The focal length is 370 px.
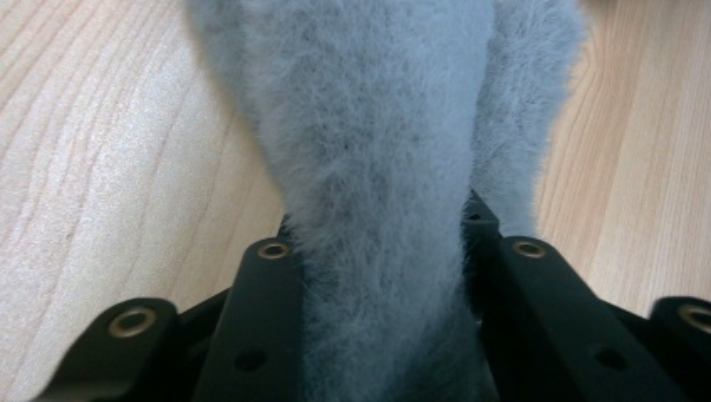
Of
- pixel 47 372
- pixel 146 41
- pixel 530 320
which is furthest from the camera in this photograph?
pixel 146 41

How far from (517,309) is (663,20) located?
23.5cm

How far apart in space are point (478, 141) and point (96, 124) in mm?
119

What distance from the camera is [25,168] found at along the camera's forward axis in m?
0.098

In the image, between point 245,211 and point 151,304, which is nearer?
point 151,304

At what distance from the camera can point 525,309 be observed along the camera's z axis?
0.060 metres

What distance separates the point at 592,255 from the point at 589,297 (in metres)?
0.110

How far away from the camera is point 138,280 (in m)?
0.101

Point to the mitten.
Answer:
(381, 168)

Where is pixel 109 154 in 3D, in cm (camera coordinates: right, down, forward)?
(-7.2, -1.4, 10.5)

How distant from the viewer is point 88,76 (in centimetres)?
10.8

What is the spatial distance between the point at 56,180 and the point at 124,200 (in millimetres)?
18

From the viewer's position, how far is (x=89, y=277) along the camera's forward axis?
98mm

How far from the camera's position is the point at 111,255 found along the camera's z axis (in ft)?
0.330

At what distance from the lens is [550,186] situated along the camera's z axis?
0.153 meters

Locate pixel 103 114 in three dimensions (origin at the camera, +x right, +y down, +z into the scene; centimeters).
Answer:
(-7.5, -2.6, 10.7)

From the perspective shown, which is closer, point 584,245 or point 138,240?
point 138,240

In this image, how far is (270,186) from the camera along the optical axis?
0.117m
